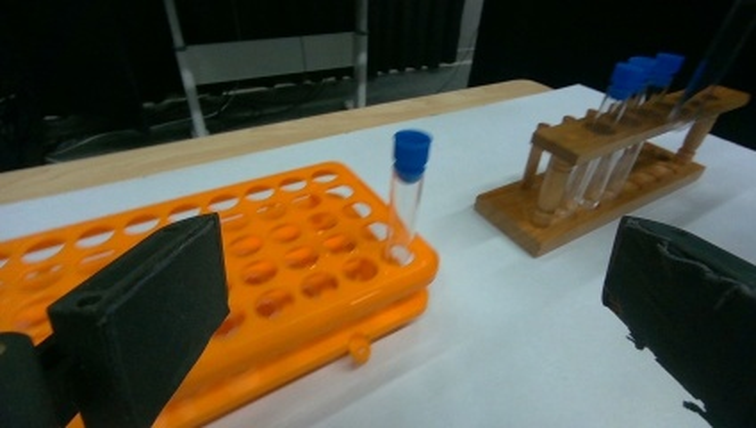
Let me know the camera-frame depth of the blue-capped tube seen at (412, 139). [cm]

16.5 cm

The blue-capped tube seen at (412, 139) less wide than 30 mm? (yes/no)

yes

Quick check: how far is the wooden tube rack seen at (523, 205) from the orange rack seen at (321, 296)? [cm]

19.2 cm

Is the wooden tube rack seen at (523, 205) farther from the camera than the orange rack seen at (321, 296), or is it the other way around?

the wooden tube rack

